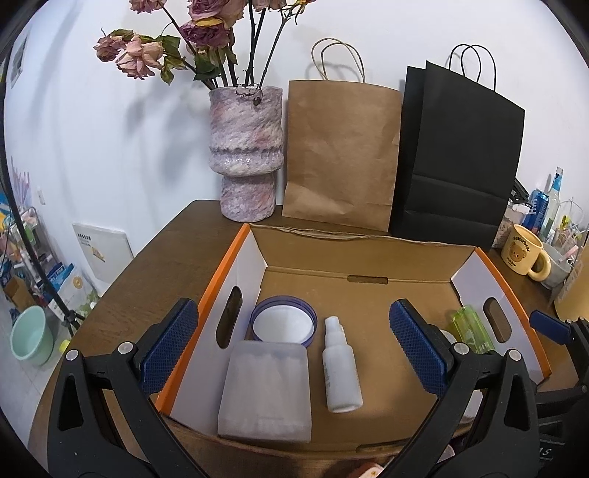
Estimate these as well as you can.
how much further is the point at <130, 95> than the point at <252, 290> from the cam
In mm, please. Approx. 143 mm
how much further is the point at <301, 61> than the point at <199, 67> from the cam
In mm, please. Approx. 76 mm
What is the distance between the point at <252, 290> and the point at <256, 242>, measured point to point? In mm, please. Approx. 61 mm
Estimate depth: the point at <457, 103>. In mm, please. Approx. 249 mm
